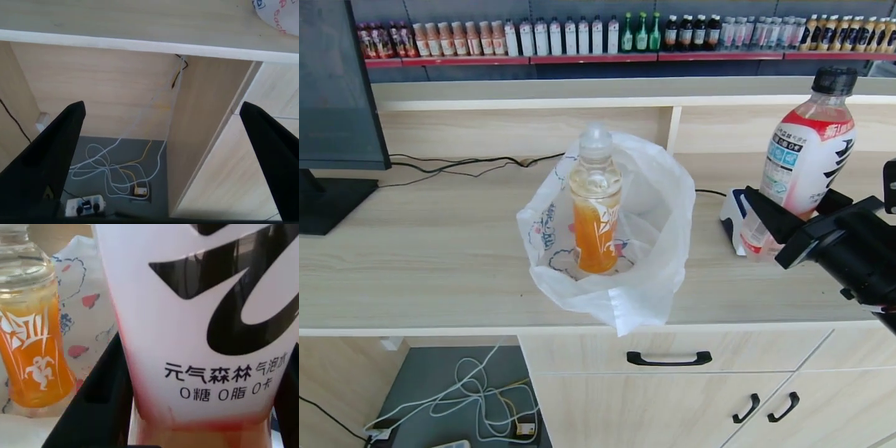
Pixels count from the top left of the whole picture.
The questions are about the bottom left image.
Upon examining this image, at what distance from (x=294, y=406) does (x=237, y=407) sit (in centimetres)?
2.0

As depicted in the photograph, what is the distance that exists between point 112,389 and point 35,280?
183 millimetres

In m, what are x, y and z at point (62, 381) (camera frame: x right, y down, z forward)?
(-0.097, 0.053, 0.305)

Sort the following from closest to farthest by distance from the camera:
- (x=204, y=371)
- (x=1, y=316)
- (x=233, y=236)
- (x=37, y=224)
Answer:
(x=233, y=236) → (x=204, y=371) → (x=1, y=316) → (x=37, y=224)

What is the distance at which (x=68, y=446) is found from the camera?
0.224 feet

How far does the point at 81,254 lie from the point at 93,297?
0.10 metres

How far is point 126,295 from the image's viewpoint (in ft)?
0.21

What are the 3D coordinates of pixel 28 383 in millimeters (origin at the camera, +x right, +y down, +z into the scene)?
(-125, 50, 284)

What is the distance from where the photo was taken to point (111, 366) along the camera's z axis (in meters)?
0.10

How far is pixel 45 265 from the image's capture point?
0.793ft

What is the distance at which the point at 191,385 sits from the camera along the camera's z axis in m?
0.07

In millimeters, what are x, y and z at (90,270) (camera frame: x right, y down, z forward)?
(-82, -93, 376)

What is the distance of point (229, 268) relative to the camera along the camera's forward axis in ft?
0.17

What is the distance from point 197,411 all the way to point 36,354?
9.08 inches

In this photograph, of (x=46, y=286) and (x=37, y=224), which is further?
(x=37, y=224)

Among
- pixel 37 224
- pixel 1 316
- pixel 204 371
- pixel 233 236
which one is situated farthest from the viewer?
pixel 37 224

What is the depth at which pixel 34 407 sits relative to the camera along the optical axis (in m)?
0.30

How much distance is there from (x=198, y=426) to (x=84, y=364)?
0.32 meters

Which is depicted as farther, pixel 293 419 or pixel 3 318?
pixel 3 318

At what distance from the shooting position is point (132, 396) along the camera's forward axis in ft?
0.32

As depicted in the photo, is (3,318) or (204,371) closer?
(204,371)

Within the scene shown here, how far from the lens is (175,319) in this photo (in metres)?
0.06

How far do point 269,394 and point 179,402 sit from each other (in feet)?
0.10
